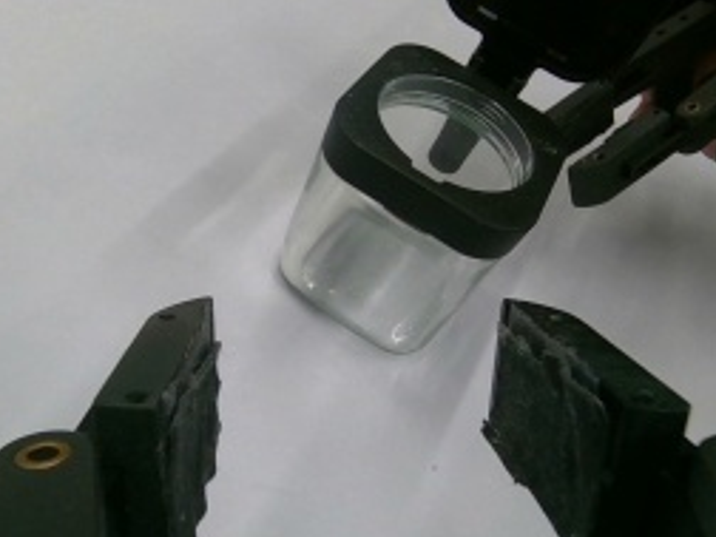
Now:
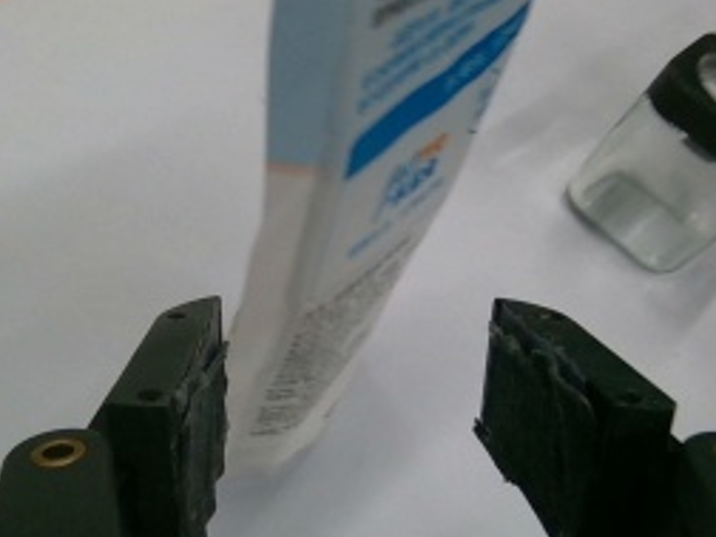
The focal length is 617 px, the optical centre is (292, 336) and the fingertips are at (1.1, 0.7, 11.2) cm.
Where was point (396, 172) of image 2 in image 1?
out of view
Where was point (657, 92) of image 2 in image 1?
[332, 147]
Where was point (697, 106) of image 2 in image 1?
[380, 164]
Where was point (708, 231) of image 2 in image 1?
[451, 295]
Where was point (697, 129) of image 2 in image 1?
[388, 193]
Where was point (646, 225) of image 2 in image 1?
[386, 288]
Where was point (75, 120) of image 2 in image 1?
out of view
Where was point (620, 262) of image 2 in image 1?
[356, 349]
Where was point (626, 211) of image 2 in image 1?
[360, 274]
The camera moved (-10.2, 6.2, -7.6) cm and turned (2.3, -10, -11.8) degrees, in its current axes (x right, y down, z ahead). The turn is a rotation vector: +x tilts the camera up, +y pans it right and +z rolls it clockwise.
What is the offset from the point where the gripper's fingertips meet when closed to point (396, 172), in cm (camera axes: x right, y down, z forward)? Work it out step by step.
Match in image 1: out of view, so can't triangulate
Depth: about 11.6 cm
Right of the camera = (x - centre x) * depth / focal length = (396 - 292) * 11.6 / 617 = 2.0 cm
Down from the camera = (y - centre y) * depth / focal length = (172 - 336) * 11.6 / 617 = -3.1 cm
Offset = (right, down, depth) - fingertips = (2.0, -3.1, 11.6) - (1.1, 0.7, 11.2) = (0.9, -3.8, 0.4) cm
Between the fingers? no
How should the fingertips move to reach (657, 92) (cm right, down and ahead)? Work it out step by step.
Match in image 1: (332, 147)
Lens distortion: small
Without the rotation = (332, 147) rotated by (-2.3, 10, 11.8) degrees = (477, 192)
Shift in x = 477 - 657 = -180 px
Pixels from centre = 477 - 292 = 185 px
Depth = (focal length * move right - pixels from centre * move ahead) / shift = (617 * (-10.2) - 185 * (-7.6)) / (-180) = (-6293.4 - (-1406)) / (-180) = -4887.4 / (-180) = 27.2 cm
Right of the camera: about 16.3 cm
Down from the camera: about -10.9 cm
Offset = (right, down, depth) - fingertips = (16.3, -10.9, 27.2) - (1.1, 0.7, 11.2) = (15.2, -11.6, 16.0) cm
Between the fingers? no
